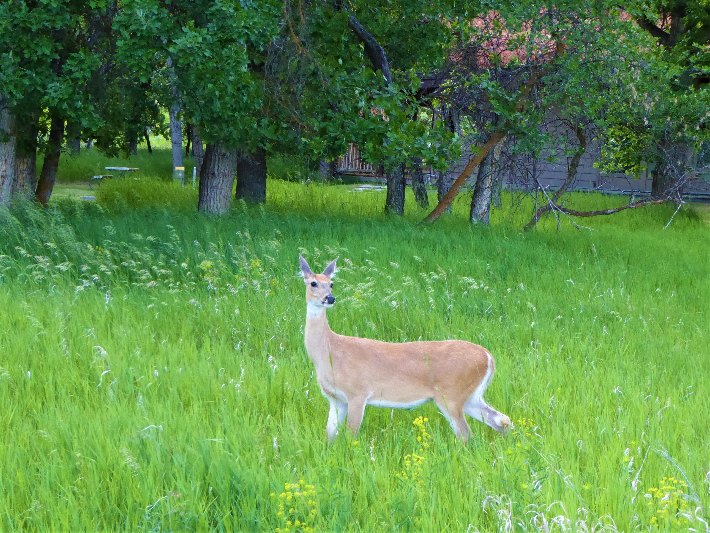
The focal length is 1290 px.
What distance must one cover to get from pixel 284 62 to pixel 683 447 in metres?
16.4

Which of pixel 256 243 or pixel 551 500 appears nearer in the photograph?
pixel 551 500

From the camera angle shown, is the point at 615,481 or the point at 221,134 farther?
the point at 221,134

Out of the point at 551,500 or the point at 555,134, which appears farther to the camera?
the point at 555,134

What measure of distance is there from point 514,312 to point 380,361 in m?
6.74

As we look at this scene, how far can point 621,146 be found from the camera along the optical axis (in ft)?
130

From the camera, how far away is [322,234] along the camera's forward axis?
22.4 meters

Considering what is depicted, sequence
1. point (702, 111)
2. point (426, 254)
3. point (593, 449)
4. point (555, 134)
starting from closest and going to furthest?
1. point (593, 449)
2. point (426, 254)
3. point (702, 111)
4. point (555, 134)

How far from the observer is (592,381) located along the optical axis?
10.6m

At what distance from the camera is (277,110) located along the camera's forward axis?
78.6 feet

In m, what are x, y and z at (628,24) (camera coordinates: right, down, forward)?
(4.99, -4.41, 23.59)

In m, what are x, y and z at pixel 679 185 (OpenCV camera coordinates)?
(7.14, -1.77, 28.39)

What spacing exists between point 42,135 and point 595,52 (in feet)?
36.2

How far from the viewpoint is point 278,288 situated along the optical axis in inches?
620

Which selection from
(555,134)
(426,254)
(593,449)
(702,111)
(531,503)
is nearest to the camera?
(531,503)

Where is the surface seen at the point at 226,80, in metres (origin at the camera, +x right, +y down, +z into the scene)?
(-1.89, -2.73, 18.95)

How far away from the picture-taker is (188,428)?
794 centimetres

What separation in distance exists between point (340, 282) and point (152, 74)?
27.6ft

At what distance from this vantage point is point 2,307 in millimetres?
13758

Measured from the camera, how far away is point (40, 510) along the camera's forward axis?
6641 mm

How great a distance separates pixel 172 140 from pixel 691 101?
2405 cm

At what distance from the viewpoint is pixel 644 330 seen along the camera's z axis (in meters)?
13.9

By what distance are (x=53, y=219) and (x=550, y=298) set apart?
7700 millimetres
